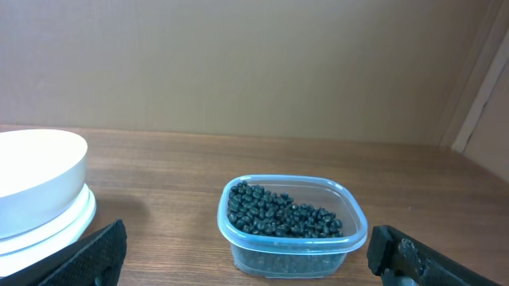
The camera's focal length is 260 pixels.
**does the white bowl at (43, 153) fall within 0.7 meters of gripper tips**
yep

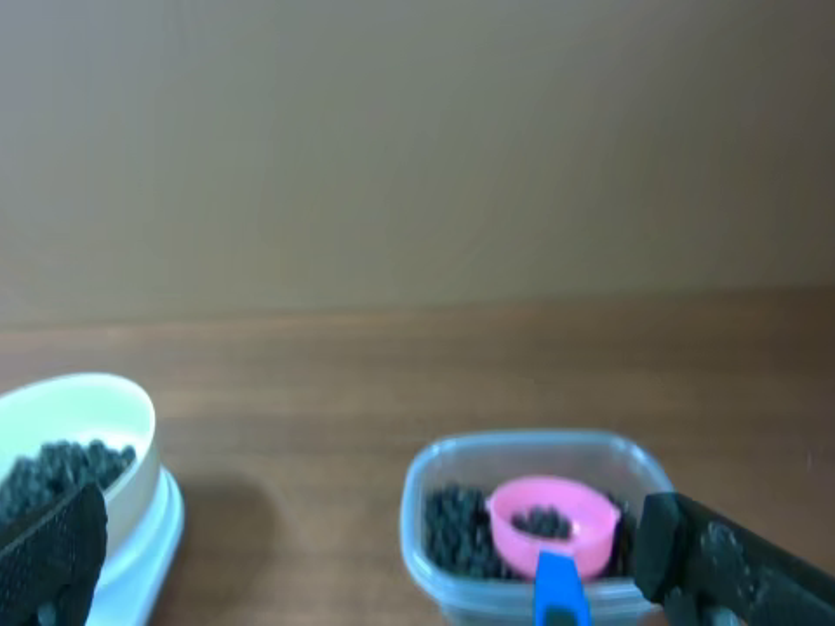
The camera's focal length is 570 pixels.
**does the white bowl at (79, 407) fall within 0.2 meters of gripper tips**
nope

